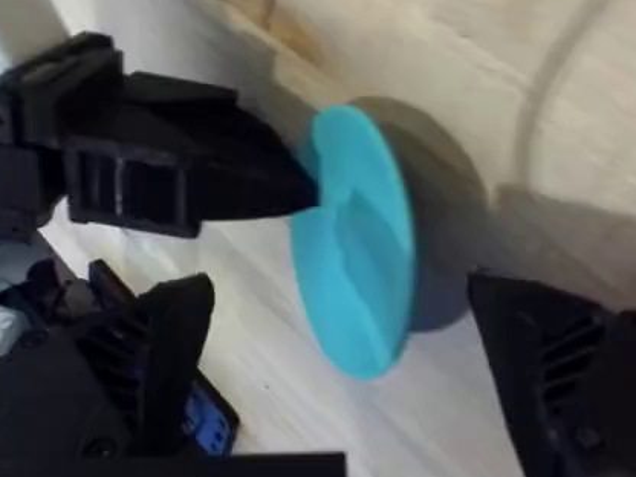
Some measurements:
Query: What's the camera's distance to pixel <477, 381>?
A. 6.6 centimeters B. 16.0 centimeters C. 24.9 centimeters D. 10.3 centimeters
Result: C
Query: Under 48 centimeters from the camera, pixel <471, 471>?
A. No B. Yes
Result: B
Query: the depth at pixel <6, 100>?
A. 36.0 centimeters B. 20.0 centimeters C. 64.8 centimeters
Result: B
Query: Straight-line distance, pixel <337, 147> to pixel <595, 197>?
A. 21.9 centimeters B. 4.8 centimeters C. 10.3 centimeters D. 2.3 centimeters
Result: C
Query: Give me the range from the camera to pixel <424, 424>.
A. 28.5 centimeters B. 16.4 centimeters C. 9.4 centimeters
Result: A
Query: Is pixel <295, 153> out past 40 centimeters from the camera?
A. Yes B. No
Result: B
